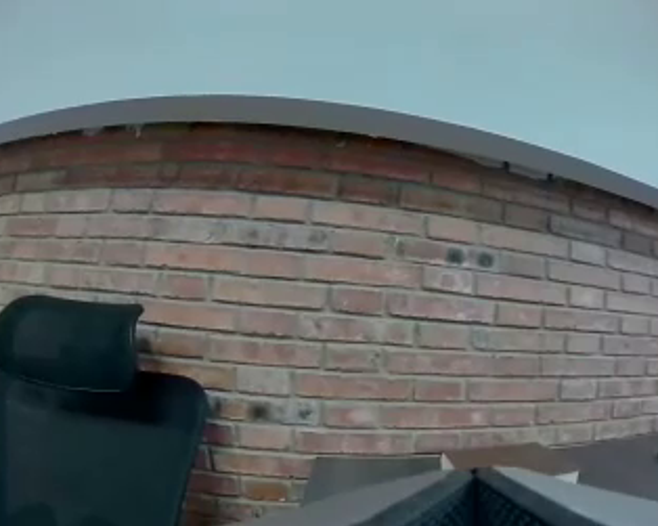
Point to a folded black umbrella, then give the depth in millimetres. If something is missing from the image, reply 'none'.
none
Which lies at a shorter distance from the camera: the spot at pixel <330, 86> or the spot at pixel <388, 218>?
Looks like the spot at pixel <330, 86>.
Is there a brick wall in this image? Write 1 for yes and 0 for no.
1
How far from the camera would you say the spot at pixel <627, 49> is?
Around 499 millimeters.
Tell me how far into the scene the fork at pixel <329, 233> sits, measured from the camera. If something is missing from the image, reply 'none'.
none
